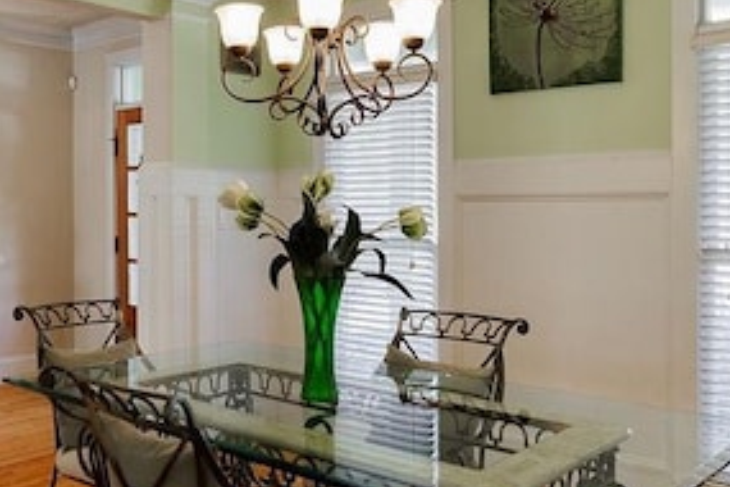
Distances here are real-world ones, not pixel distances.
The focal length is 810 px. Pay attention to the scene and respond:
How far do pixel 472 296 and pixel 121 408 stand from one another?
254 centimetres

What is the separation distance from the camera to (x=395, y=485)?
1.84 m

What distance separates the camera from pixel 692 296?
12.1ft

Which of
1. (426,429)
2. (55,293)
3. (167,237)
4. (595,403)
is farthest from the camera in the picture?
(55,293)

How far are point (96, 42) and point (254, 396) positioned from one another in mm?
4303

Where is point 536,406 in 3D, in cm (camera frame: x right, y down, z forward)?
(49, 48, 261)

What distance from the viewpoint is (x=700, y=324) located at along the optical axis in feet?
12.1

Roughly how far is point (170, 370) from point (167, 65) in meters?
1.92

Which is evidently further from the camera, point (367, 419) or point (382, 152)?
point (382, 152)

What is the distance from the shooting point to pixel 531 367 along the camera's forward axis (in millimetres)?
4056

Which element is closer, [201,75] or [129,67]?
[201,75]

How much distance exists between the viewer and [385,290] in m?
4.55

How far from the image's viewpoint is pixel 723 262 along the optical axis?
144 inches

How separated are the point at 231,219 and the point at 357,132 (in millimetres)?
850

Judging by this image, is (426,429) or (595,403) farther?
(595,403)

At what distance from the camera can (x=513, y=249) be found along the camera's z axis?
410 cm

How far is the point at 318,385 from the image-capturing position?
2537mm

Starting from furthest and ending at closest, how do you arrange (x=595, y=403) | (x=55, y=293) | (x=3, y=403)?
(x=55, y=293), (x=3, y=403), (x=595, y=403)

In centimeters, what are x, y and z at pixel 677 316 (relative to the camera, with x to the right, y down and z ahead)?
(125, 30, 373)

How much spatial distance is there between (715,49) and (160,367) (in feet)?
8.45

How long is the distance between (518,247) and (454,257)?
33 centimetres

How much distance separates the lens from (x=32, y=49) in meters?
5.86

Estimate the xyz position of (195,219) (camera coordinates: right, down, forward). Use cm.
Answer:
(-93, -13, 434)
